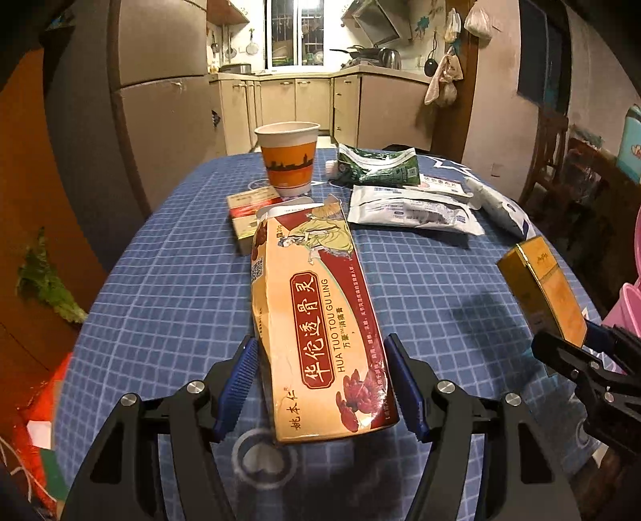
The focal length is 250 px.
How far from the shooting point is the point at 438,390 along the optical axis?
0.233 feet

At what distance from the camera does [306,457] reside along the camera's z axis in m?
0.10

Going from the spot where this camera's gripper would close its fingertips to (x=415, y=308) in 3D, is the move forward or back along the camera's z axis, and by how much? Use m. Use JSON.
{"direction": "forward", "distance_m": 0.045}

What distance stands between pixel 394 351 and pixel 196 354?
125mm

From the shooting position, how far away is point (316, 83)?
211.4 cm

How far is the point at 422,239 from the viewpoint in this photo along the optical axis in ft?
0.77

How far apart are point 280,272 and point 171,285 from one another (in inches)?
4.80

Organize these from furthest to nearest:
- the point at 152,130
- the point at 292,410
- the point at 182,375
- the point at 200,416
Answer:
the point at 152,130
the point at 182,375
the point at 292,410
the point at 200,416

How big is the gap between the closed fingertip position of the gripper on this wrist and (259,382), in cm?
4.8

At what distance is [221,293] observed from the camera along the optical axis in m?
0.18

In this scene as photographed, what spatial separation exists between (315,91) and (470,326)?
2.86m

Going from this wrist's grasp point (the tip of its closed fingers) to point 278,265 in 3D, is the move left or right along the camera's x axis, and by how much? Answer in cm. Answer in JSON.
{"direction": "left", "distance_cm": 2.3}

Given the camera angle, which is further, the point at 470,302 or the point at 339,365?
the point at 470,302

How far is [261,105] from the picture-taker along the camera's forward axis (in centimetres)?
222.0

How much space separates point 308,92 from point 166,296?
9.280ft

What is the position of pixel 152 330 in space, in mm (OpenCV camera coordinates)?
(-129, 44, 154)

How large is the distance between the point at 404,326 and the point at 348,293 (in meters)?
0.07

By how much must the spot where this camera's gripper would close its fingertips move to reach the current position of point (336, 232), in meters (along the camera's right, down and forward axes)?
(0.010, -0.058, 0.016)

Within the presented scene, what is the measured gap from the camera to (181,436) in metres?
0.05

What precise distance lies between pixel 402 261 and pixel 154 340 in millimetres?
214

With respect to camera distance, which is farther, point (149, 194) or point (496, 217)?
point (149, 194)

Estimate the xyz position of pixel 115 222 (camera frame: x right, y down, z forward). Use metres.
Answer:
(-0.635, -0.153, 0.553)

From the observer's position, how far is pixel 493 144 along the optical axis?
103.8cm

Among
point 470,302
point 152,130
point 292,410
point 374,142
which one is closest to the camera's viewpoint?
point 292,410

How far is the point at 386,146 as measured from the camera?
1.34 m

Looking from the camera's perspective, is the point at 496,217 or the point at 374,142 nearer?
the point at 496,217

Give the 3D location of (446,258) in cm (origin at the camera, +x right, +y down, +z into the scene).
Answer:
(12.2, -1.3, 21.6)
